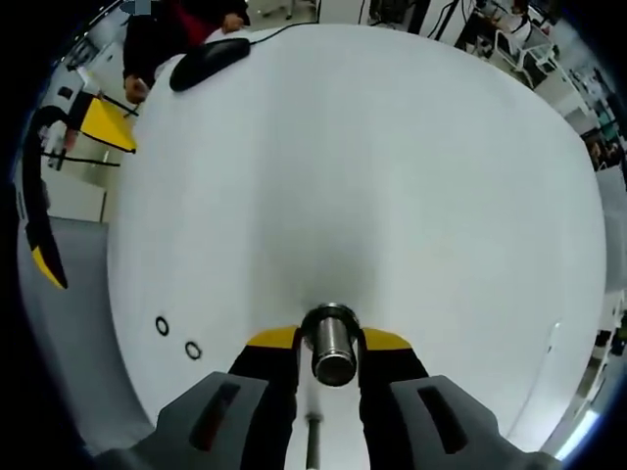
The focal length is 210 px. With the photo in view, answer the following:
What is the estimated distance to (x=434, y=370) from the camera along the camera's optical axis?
0.431 feet

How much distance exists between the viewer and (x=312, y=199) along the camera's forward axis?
14.8cm

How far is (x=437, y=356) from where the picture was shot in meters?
0.13

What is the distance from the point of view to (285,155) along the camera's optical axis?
0.15m

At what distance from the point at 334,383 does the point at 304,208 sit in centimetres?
11.3

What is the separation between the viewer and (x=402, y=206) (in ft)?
0.48

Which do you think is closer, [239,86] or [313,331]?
[313,331]

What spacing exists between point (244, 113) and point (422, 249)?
193 mm

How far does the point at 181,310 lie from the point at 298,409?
0.426ft

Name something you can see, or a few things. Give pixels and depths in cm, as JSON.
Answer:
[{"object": "large bolt", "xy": [333, 346], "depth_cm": 8.3}]

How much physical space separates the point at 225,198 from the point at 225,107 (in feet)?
0.33

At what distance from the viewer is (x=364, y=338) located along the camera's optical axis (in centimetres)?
9.1

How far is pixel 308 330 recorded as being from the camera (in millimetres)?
123

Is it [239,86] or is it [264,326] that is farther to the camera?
[239,86]

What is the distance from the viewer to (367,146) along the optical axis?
0.496ft

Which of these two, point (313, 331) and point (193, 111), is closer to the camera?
point (313, 331)

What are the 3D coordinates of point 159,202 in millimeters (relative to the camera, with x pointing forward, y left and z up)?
(151, 153, 35)

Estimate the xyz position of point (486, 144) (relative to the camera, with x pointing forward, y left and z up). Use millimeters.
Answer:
(151, -176, 101)
